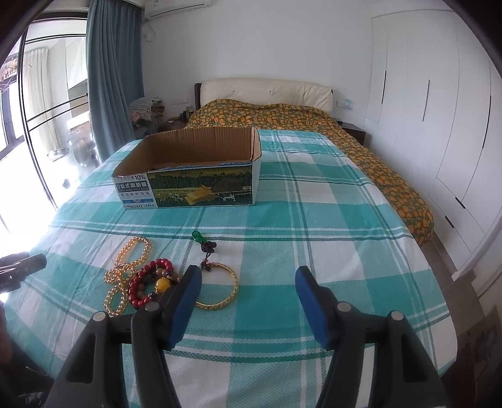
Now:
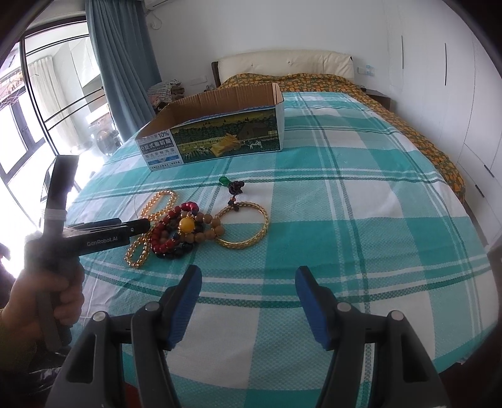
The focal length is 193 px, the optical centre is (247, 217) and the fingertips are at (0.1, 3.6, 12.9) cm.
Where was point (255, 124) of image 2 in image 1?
[230, 179]
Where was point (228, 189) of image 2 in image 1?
[201, 247]
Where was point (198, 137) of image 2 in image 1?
[174, 185]
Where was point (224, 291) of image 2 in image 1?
[199, 347]
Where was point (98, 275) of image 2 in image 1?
[78, 316]
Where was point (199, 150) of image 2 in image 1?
[173, 197]
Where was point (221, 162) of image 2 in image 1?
[195, 212]
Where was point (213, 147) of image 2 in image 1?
[187, 196]
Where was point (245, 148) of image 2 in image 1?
[219, 200]
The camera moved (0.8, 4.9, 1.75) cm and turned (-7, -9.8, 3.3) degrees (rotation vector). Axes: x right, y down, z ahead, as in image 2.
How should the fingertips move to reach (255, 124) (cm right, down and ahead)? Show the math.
In image 1: (230, 179)
Lens distortion: too large to triangulate
Estimated depth: about 28.5 cm
Right of the camera: about 1.2 cm
Down from the camera: about -14.9 cm
From the fingertips = (right, down, depth) - fingertips = (1.2, -14.9, 28.5) - (0.1, 3.6, 12.9) = (1.1, -18.5, 15.6) cm
Would closing now pinch that exact spot? no
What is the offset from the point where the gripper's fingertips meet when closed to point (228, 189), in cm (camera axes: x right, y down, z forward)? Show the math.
In image 1: (201, 247)
Lens distortion: small
With the camera's turn undone = (201, 247) rotated by (7, 9.8, -3.3) degrees = (236, 224)
Shift in y = 224 - 189 = 35 px
Pixels from centre = 224 - 217 = 7 px
Depth = (focal length * move down - pixels from centre * move ahead) / shift = (193 * 4.9 - 7 * 1.75) / 35 = (945.7 - 12.25) / 35 = 933.45 / 35 = 26.7 cm
Right of the camera = (x - centre x) * depth / focal length = (228 - 247) * 26.7 / 193 = -2.6 cm
Down from the camera = (y - centre y) * depth / focal length = (189 - 217) * 26.7 / 193 = -3.9 cm
From the fingertips = (right, down, depth) - fingertips = (-2.6, -3.9, 26.7) - (0.1, 3.6, 12.9) = (-2.7, -7.5, 13.8) cm
Would closing now pinch that exact spot? no
